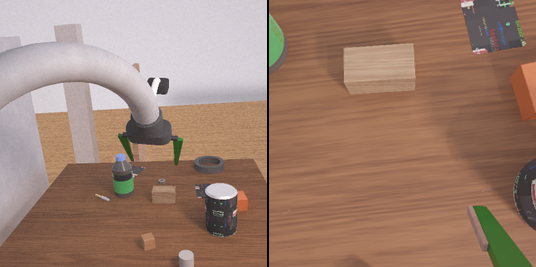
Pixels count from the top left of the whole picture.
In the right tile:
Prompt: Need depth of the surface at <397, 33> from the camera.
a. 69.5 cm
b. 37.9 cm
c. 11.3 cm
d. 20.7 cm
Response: b.

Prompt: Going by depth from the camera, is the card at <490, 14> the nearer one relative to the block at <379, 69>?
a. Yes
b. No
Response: b.

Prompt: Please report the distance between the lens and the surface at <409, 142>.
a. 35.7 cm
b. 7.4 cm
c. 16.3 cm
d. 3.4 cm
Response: a.

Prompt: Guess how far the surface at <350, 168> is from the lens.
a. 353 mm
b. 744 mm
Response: a.

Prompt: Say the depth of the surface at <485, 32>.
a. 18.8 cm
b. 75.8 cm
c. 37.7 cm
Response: c.

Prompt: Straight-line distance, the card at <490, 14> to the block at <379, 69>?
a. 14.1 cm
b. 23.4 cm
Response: a.

